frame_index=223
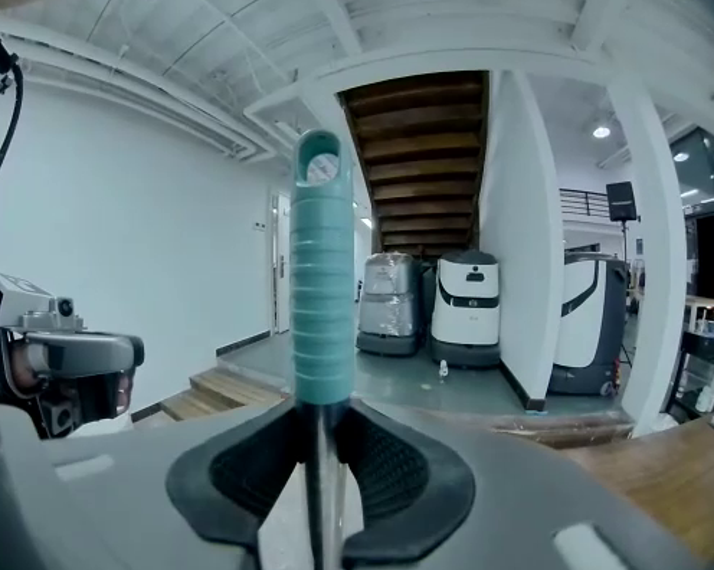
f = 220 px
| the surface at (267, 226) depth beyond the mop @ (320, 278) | 257 centimeters |
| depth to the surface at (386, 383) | 166 centimeters |
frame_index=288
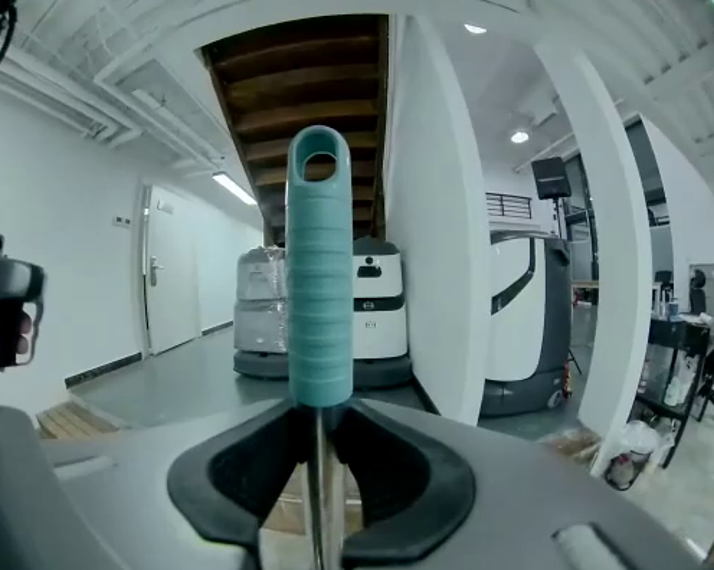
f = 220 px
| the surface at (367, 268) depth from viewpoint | 145 centimeters |
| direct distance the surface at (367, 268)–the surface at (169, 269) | 244 centimeters |
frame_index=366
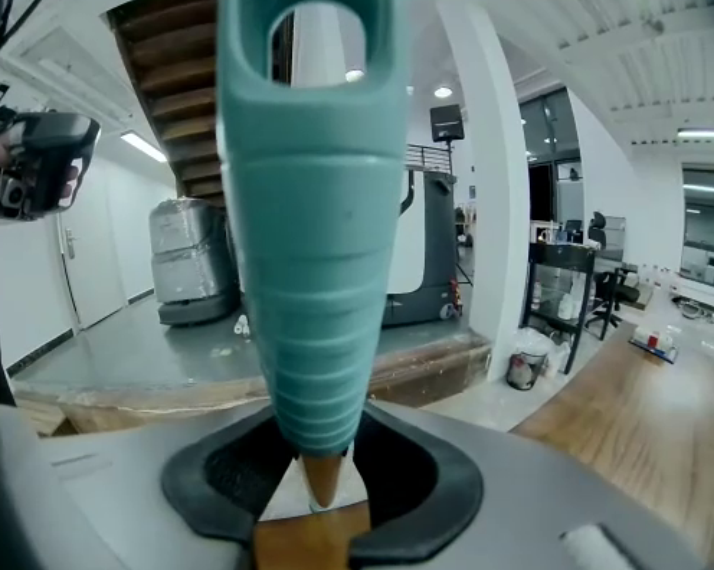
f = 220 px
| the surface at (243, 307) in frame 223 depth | 230 centimeters |
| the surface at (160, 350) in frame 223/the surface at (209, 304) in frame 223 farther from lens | The surface at (209, 304) in frame 223 |
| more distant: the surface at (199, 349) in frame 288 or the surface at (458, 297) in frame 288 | The surface at (199, 349) in frame 288 |
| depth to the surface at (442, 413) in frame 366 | 106 centimeters |
